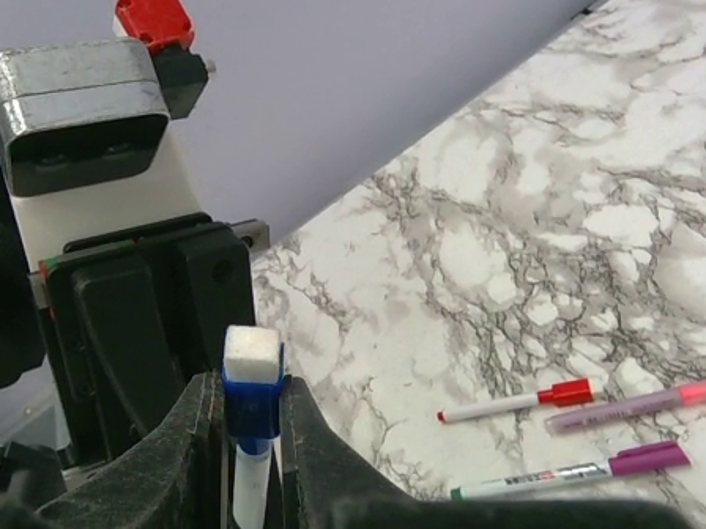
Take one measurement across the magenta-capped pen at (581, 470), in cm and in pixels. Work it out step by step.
Actual size ≈ 13.9 cm
Edge pixels: (451, 496), (683, 451)
Size in pixels = √((683 − 451)² + (496 − 451)²) = 236 px
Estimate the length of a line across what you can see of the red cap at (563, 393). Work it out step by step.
Actual size ≈ 4.0 cm
Edge pixels: (538, 397), (599, 389)
Size in pixels = √((599 − 538)² + (397 − 389)²) = 62 px
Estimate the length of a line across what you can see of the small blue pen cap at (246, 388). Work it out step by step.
Actual size ≈ 1.2 cm
Edge pixels: (224, 388), (281, 388)
Size in pixels = 281 − 224 = 57 px
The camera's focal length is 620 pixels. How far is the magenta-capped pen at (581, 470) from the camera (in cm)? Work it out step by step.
Depth = focal length × actual size / size in pixels = 620 × 13.9 / 236 = 36.5 cm
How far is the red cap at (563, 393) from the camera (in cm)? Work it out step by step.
Depth = focal length × actual size / size in pixels = 620 × 4.0 / 62 = 40.0 cm
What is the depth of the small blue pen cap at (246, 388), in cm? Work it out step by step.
Depth = focal length × actual size / size in pixels = 620 × 1.2 / 57 = 13.1 cm
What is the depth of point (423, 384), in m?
0.490
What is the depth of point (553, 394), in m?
0.416
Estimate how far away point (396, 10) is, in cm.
65.9
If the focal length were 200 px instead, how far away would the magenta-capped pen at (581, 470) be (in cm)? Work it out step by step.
Depth = focal length × actual size / size in pixels = 200 × 13.9 / 236 = 11.8 cm
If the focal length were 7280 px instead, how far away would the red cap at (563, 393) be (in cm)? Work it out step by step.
Depth = focal length × actual size / size in pixels = 7280 × 4.0 / 62 = 469.7 cm
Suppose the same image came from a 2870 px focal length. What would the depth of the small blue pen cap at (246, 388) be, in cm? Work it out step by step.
Depth = focal length × actual size / size in pixels = 2870 × 1.2 / 57 = 60.4 cm
